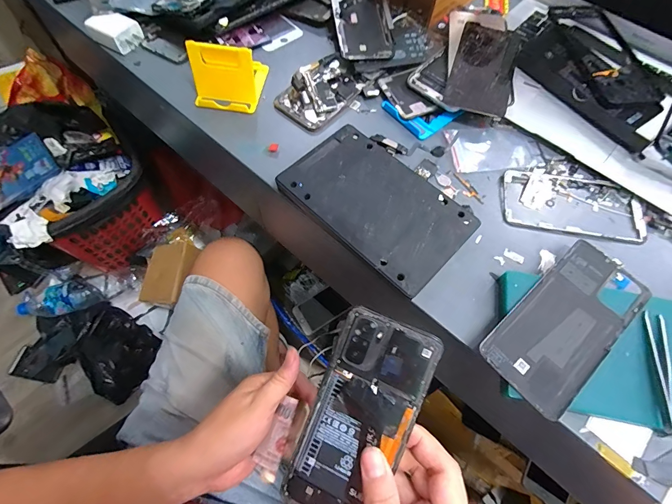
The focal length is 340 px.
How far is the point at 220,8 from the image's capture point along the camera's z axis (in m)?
0.42

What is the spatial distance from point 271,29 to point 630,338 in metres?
0.53

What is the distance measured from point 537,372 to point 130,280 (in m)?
1.07

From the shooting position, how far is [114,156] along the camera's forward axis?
865mm

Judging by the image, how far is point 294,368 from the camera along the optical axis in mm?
350

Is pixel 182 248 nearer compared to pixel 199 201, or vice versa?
pixel 182 248

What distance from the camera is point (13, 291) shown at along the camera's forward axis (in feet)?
3.42

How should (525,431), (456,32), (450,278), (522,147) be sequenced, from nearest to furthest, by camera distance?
(450,278) → (522,147) → (456,32) → (525,431)

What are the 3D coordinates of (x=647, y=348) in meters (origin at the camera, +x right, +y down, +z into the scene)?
(0.251, 0.078, 0.278)

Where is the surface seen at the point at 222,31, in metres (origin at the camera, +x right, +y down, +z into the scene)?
(-0.145, -0.280, 0.437)

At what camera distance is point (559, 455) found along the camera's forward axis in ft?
2.41

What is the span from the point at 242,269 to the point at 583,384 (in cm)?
46.4

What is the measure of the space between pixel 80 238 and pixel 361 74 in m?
0.77

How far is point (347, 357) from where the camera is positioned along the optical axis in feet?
0.85

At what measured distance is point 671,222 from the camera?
13.66 inches

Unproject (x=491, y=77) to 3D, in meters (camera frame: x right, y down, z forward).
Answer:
(0.180, -0.201, 0.399)

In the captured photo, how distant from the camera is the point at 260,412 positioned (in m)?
0.33

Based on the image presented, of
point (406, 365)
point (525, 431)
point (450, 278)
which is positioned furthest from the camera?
point (525, 431)

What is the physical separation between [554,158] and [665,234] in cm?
12.8

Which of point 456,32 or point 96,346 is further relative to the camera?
point 96,346

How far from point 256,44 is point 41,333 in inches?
40.40

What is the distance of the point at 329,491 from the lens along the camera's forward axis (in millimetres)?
256

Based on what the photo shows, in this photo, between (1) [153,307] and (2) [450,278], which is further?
(1) [153,307]
